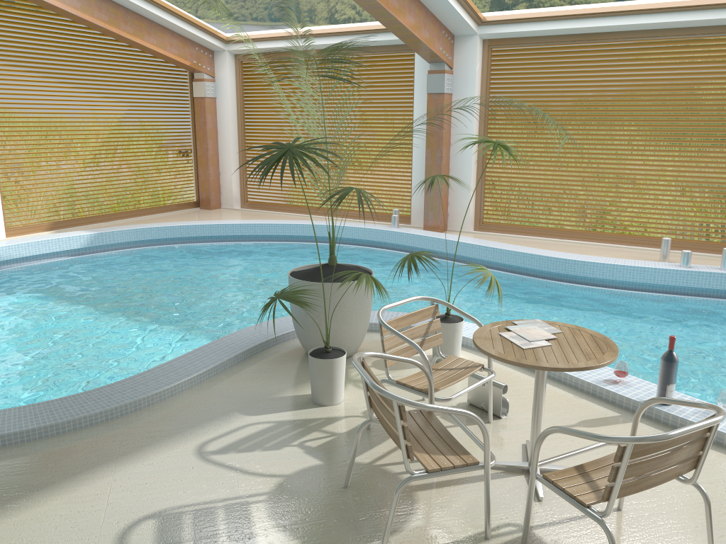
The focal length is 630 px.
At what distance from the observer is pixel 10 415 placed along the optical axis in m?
3.72

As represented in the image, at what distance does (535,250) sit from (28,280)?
21.9 feet

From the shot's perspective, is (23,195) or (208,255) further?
(23,195)

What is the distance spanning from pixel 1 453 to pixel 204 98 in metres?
9.77

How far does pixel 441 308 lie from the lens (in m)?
7.02

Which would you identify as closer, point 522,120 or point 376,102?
point 522,120

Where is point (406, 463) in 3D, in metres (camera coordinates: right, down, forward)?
(0.18, 0.79, 2.61)

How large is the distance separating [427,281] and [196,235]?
4348mm

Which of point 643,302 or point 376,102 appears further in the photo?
point 376,102

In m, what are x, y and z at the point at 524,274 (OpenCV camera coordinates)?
(2.20, 0.03, 8.57)

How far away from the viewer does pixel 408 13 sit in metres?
8.36

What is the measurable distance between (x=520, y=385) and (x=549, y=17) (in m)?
6.49

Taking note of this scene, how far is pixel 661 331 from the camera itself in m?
6.29

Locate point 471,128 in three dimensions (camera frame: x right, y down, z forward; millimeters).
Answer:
(1711, -2257, 9883)

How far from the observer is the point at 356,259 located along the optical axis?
9.45 meters

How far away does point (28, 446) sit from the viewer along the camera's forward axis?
3.52 meters

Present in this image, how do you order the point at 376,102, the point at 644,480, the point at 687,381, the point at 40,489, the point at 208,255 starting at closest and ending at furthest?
the point at 644,480
the point at 40,489
the point at 687,381
the point at 208,255
the point at 376,102

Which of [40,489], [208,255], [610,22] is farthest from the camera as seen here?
[208,255]

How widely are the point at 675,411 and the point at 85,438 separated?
3.50 m

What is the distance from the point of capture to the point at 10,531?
110 inches

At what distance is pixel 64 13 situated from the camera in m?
9.61

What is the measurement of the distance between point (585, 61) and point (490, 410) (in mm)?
7198

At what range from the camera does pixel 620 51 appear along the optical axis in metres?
9.05
